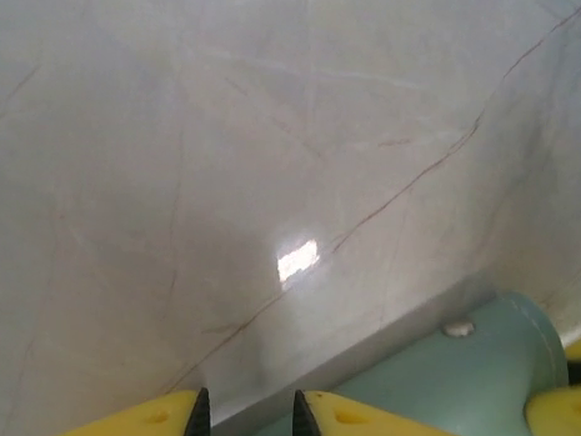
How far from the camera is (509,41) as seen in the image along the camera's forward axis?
0.097 m

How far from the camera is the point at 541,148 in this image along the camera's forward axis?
0.109 m

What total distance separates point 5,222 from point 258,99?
0.043 m

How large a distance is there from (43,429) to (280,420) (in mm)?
45

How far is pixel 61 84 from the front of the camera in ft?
0.221

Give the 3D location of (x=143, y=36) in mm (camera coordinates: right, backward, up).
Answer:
(-21, -70, 26)

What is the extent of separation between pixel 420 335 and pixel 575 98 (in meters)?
0.060

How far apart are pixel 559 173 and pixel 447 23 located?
4.6cm

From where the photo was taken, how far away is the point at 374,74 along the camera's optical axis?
0.088 metres

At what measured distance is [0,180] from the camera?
0.067 metres

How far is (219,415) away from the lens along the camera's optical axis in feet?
0.310

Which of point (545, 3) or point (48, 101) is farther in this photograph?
point (545, 3)

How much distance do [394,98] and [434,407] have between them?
60 millimetres

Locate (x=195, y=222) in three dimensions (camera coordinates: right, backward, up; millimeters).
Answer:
(-16, -81, -1)

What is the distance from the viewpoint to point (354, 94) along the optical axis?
8.7 cm

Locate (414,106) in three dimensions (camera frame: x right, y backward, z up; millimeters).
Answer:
(23, -93, 20)

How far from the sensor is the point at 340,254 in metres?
0.095

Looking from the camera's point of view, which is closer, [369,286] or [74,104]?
[74,104]

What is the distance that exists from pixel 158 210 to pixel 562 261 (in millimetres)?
98

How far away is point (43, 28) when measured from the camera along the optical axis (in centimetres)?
6.5

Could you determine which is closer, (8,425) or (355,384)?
(8,425)
